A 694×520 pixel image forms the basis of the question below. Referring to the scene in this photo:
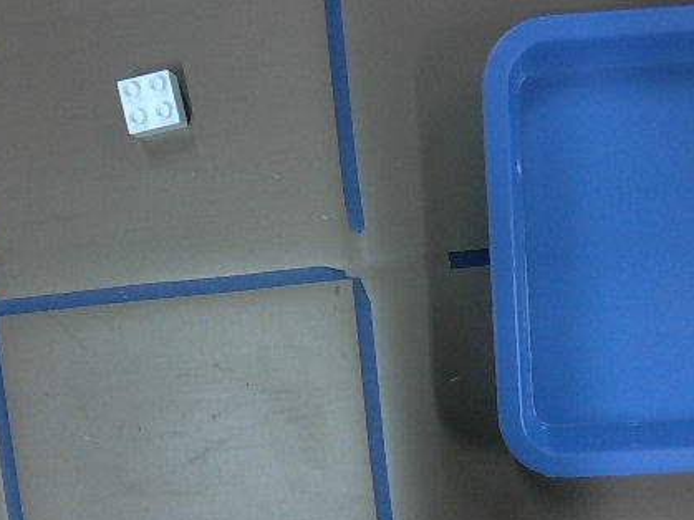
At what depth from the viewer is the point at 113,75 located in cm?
48.1

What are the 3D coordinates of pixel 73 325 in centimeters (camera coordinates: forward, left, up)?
(49.0, 17.4, -4.2)

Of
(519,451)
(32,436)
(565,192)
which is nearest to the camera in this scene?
(519,451)

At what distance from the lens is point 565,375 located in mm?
471

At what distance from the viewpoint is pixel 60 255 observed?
1.603 feet

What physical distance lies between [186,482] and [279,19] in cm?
29.8

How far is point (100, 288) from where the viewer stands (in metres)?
0.488

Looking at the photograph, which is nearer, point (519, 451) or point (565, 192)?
point (519, 451)

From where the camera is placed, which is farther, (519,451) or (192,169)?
(192,169)

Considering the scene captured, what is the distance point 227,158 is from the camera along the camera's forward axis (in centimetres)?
47.9

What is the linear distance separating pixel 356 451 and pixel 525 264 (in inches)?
6.23

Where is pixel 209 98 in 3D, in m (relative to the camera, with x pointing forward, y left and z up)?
(0.478, 0.085, 0.099)

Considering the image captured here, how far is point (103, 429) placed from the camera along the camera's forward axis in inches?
19.39

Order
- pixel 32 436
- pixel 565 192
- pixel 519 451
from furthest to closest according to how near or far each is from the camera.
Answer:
pixel 32 436 > pixel 565 192 > pixel 519 451

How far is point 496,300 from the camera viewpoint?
422 millimetres

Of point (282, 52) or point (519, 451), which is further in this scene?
point (282, 52)

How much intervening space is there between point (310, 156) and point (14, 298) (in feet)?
0.690

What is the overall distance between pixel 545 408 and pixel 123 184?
0.298 metres

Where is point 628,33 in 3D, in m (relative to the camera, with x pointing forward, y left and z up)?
(0.442, -0.161, 0.130)

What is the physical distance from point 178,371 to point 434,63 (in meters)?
0.250

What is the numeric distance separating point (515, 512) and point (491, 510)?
0.052ft

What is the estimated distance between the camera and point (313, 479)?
48.6 cm

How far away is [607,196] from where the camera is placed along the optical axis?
464 mm
